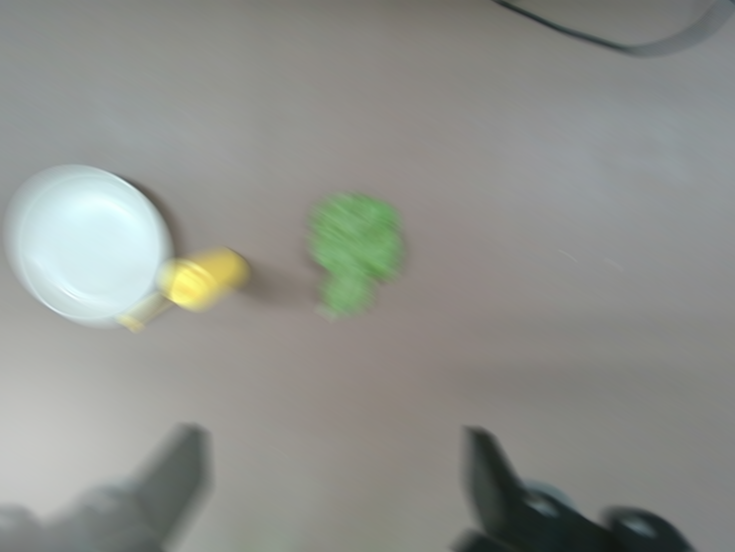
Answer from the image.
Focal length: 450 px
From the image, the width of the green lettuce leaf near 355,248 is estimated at 107 millimetres.
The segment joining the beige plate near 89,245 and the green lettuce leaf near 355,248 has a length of 352 millimetres.
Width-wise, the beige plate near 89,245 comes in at 196 millimetres.
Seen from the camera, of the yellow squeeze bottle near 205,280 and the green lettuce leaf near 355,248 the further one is the green lettuce leaf.
